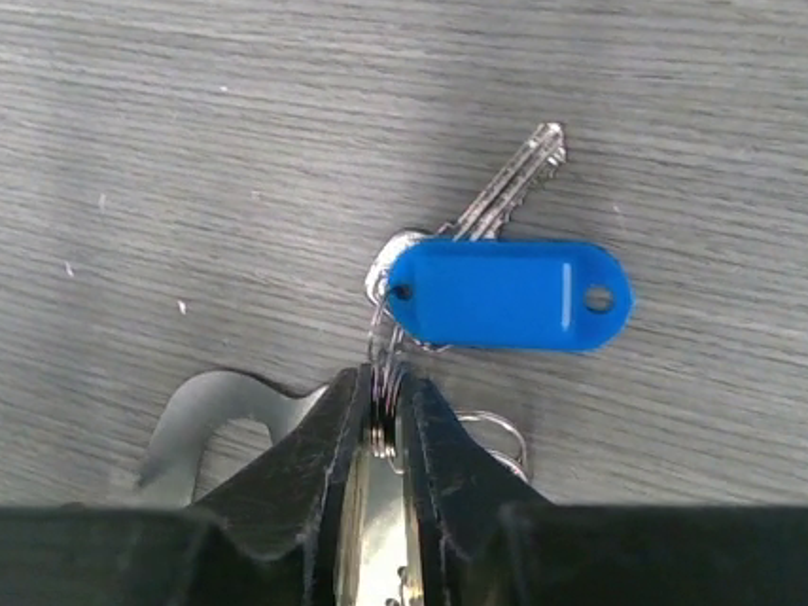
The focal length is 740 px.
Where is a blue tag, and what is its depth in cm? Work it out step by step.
Position in the image: (458, 292)
Edge pixels: (391, 292), (633, 298)
Span in the image = √((633 - 391)² + (298 - 292)²) = 242 px
Actual span ≈ 4.8 cm
Depth = focal length × actual span / span in the image = 740 × 4.8 / 242 = 14.7 cm
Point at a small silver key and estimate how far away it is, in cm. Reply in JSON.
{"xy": [538, 160], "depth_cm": 14.0}
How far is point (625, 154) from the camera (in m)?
0.135
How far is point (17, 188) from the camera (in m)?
0.187
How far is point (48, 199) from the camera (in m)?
0.185
